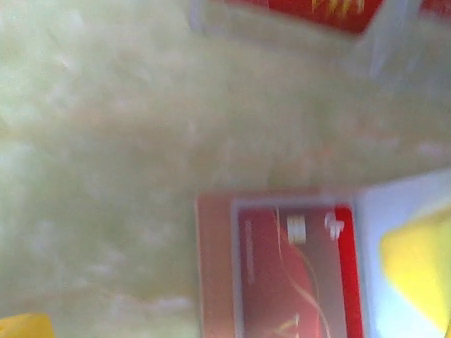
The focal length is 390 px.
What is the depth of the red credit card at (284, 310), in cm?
18.0
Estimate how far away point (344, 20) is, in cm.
20.3
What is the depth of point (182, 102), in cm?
19.3
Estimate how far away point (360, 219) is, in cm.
18.8
